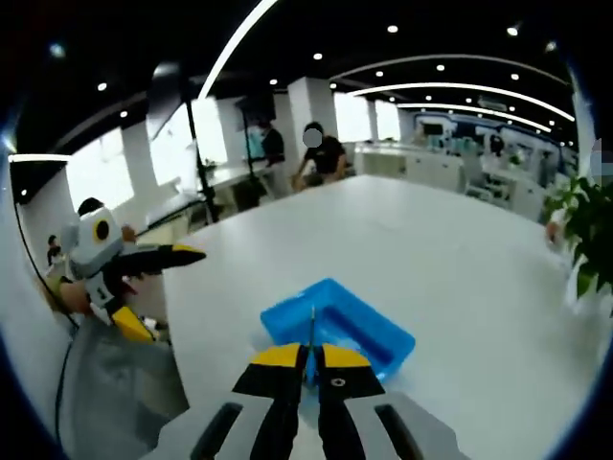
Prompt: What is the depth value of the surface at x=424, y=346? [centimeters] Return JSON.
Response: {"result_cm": 22.7}

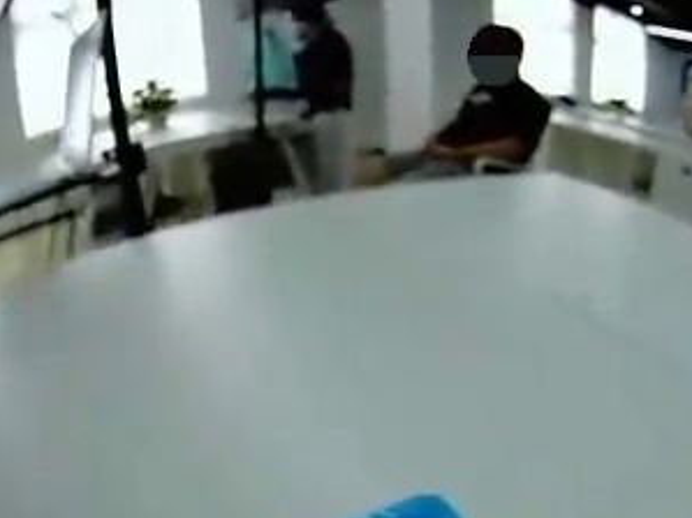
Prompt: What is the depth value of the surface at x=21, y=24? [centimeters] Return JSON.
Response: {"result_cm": 294.6}

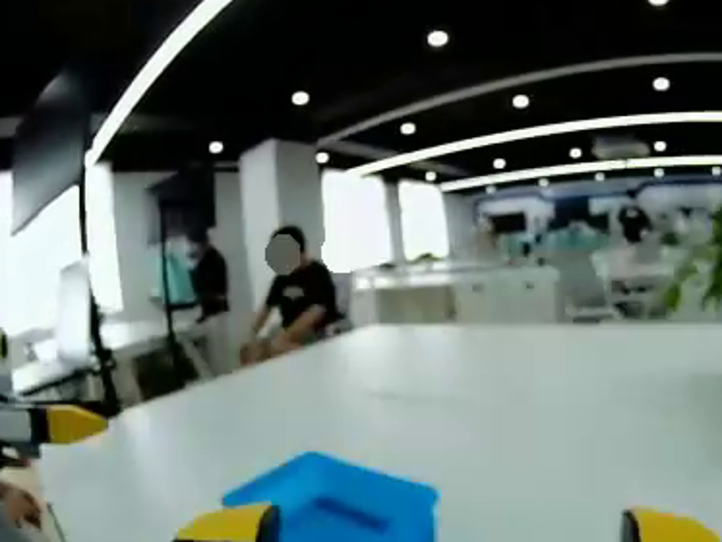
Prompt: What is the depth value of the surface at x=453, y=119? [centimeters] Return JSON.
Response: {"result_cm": 447.7}

